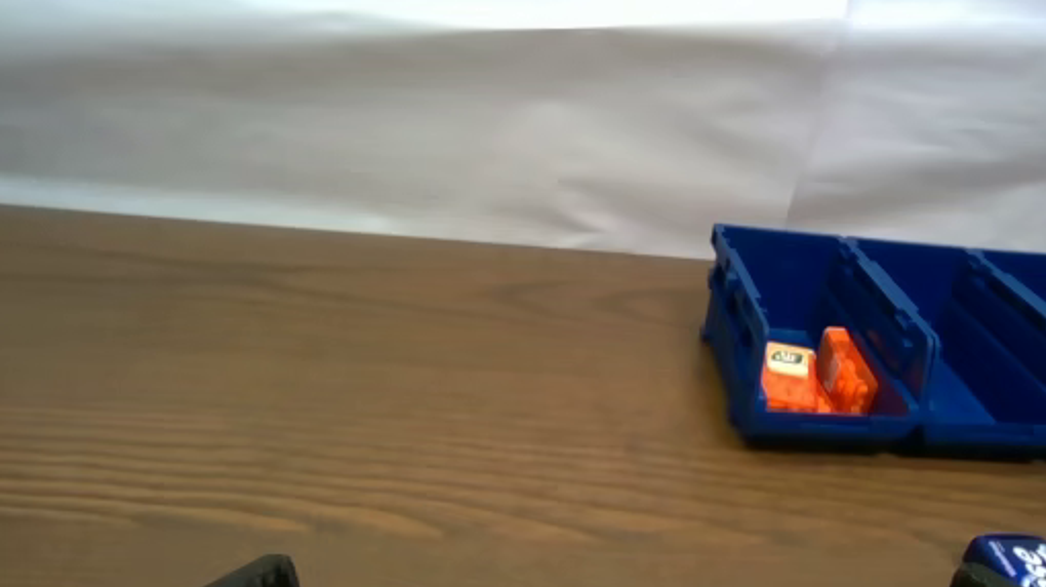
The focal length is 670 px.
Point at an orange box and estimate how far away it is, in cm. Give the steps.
Pixel: (850, 382)
Edges: (822, 335), (865, 412)
Size in the image = sqrt((865 - 822)^2 + (412 - 335)^2) = 88 px
Physical size: about 5.5 cm
Depth = focal length * physical size / size in the image = 670 * 5.5 / 88 = 41.9 cm
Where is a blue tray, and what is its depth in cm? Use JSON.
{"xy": [1030, 358], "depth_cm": 41.6}
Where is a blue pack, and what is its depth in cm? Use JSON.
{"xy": [1018, 557], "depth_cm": 30.8}
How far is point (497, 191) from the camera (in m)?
0.573
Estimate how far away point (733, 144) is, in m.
0.557
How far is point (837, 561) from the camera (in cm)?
32.7
